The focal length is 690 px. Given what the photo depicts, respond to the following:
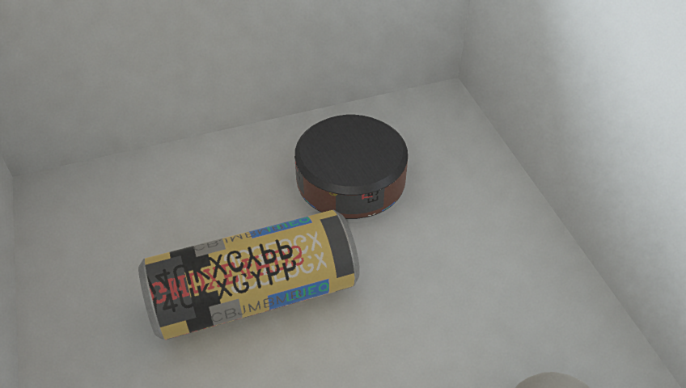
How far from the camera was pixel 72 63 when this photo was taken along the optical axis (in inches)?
19.43

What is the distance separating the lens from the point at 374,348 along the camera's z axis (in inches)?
17.51

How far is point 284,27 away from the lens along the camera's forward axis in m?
0.531

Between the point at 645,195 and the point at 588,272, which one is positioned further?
the point at 588,272

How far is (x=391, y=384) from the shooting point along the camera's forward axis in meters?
0.428

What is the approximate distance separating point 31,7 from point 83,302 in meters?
0.198

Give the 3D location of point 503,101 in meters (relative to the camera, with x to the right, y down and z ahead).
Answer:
(0.129, -0.074, 0.558)

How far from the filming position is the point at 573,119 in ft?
1.537

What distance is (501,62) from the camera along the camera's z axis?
0.544 meters

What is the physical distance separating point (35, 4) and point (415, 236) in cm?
30.2

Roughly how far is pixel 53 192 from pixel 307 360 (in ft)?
0.808

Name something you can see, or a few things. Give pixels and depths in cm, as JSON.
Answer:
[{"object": "can", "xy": [247, 273], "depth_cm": 42.6}]

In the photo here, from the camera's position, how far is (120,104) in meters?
0.532

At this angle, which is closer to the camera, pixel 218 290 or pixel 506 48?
pixel 218 290

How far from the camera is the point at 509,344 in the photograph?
44.7cm

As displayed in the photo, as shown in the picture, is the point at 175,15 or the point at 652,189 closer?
the point at 652,189

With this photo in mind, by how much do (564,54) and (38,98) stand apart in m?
0.371

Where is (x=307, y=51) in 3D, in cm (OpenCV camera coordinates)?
(-2.9, -11.4, 55.3)
